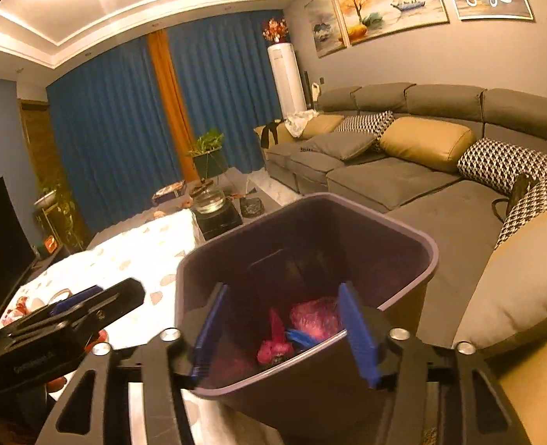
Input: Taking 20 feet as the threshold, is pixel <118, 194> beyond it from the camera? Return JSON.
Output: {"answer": false}
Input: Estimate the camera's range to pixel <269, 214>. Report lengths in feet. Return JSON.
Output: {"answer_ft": 1.1}
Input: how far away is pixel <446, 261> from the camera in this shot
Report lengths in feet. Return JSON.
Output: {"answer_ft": 1.8}
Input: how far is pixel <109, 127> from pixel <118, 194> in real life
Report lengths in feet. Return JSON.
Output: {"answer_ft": 3.1}
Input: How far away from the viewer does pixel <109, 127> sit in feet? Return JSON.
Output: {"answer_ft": 8.1}
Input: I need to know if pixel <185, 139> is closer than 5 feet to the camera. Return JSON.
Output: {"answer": false}
